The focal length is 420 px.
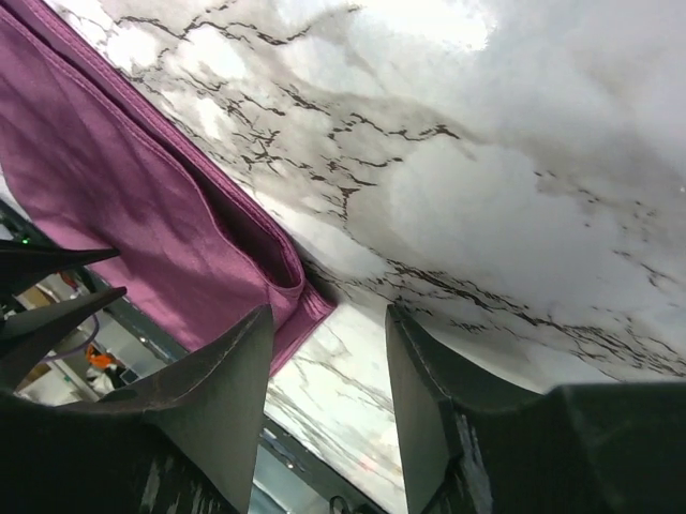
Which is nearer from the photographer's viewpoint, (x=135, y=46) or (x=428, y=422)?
(x=428, y=422)

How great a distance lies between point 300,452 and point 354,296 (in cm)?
30.8

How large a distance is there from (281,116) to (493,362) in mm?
100

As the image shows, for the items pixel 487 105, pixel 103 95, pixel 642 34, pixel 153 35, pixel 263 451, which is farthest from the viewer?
pixel 263 451

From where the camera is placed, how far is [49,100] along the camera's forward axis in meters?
0.203

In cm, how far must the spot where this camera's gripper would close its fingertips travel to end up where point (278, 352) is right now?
7.3

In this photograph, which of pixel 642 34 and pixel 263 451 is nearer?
pixel 642 34

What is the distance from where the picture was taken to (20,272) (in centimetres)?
24.8

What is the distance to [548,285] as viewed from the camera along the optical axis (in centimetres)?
10.2

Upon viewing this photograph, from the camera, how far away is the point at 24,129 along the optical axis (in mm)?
252

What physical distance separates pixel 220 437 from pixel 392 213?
71 millimetres

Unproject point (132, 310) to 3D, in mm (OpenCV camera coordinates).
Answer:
(-239, 57, 467)

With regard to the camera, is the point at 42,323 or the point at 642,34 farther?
the point at 42,323

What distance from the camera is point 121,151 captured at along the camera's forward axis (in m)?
0.193

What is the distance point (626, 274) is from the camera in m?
0.088

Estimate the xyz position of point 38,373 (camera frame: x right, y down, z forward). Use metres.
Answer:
(-1.566, 0.580, 2.114)

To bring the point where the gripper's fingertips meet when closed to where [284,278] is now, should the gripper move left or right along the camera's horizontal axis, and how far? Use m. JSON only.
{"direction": "left", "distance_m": 0.020}

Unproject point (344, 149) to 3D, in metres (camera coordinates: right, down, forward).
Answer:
(0.000, -0.030, 0.114)

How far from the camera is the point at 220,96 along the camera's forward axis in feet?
0.432

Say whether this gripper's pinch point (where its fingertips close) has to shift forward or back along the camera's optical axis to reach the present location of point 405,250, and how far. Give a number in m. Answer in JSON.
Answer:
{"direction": "back", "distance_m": 0.024}

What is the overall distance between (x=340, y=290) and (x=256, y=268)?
4.0 centimetres

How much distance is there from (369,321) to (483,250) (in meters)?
0.069

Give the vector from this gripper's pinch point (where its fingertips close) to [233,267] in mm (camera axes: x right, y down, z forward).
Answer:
(-46, -16, 47)

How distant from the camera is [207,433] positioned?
0.079m

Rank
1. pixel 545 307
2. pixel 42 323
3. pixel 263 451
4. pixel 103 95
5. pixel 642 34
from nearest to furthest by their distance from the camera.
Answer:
1. pixel 642 34
2. pixel 545 307
3. pixel 103 95
4. pixel 42 323
5. pixel 263 451

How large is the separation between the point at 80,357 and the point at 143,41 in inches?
100.46

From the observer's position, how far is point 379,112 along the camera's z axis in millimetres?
99
